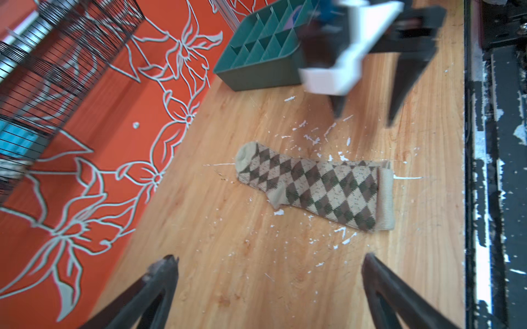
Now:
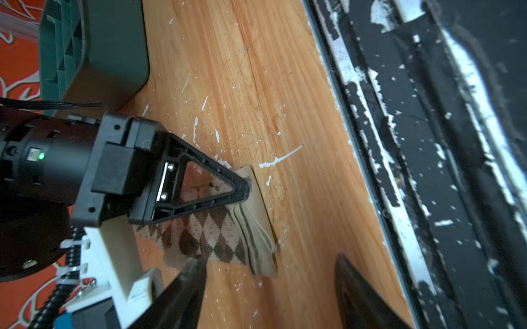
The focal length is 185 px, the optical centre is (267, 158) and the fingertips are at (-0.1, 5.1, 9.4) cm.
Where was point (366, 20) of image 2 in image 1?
[509, 132]
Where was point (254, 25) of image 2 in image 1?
[417, 94]
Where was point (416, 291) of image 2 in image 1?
[474, 305]
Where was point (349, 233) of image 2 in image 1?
[435, 245]
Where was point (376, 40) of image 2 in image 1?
[512, 145]
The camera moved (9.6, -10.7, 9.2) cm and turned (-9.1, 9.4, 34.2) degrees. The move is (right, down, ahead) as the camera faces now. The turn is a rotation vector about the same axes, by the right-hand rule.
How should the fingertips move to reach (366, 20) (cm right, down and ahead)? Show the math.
Same point in image 1: (509, 132)
Lens distortion: small, but non-square pixels can throw off triangulation
Depth ≈ 14.1 cm
Right of the camera ≈ 7.5 cm
Down from the camera ≈ -9.9 cm
From the fingertips = (right, down, depth) − fingertips = (7.5, -9.9, 14.1) − (-0.1, 5.1, 9.4) = (7.6, -15.0, 4.7) cm
Would the fingertips close on that exact spot? no
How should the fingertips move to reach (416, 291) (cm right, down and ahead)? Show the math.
Same point in image 1: (474, 305)
Lens distortion: small
Without the rotation = (474, 305) rotated by (9.1, -9.4, -34.2) degrees = (436, 145)
Shift in y = 145 − 291 = -146 px
Pixels from centre = 145 − 158 = -13 px
Depth = (focal length × move down − pixels from centre × move ahead) ÷ shift = (185 × (-10.7) − (-13) × 9.2) ÷ (-146) = (-1979.5 − (-119.6)) ÷ (-146) = -1859.9 ÷ (-146) = 12.7 cm
Right of the camera ≈ 10.2 cm
Down from the camera ≈ 8.6 cm
From the fingertips = (right, down, depth) − fingertips = (10.2, 8.6, 12.7) − (-0.1, 5.1, 9.4) = (10.3, 3.5, 3.3) cm
Would the fingertips close on that exact spot? no
